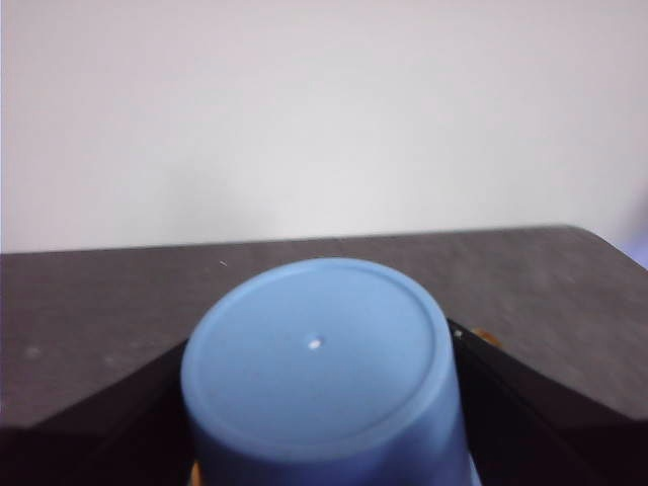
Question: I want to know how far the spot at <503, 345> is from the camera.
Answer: Around 64.0 cm.

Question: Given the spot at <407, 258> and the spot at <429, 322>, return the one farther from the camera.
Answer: The spot at <407, 258>.

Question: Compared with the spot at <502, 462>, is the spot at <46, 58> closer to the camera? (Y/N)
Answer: N.

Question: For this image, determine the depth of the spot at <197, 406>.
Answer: Around 8.7 cm.

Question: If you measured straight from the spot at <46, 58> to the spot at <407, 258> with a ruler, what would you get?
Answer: Around 58.8 cm.

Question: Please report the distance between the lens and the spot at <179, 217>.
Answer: Around 71.6 cm.

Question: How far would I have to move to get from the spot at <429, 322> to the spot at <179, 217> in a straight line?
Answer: Around 67.4 cm.

